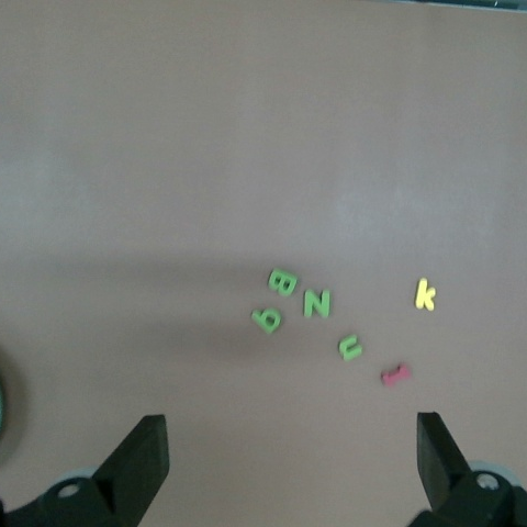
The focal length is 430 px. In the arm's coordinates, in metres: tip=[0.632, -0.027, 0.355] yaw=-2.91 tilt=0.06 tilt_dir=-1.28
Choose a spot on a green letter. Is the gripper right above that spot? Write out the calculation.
Green letter: at (312, 302)
Spot straight below the gripper: (310, 299)
Offset right in the image: about 0.002 m
Offset up in the image: about -0.004 m
Image right, in the arm's axes = (cos(yaw), sin(yaw)) = (cos(-2.91), sin(-2.91)) = (-0.973, -0.230)
Image up, in the arm's axes = (-sin(yaw), cos(yaw)) = (0.230, -0.973)
Move = offset right * image right + offset up * image up = 0.002 * (-0.973, -0.230) + (-0.004) * (0.230, -0.973) = (-0.003, 0.003) m
Goal = tip + move = (0.632, -0.027) + (-0.003, 0.003) = (0.629, -0.024) m
Distance to move = sqrt((-0.003)^2 + 0.003^2) = 0.004 m
Lined up (within 0.02 m)? 0.004 < 0.02, so yes
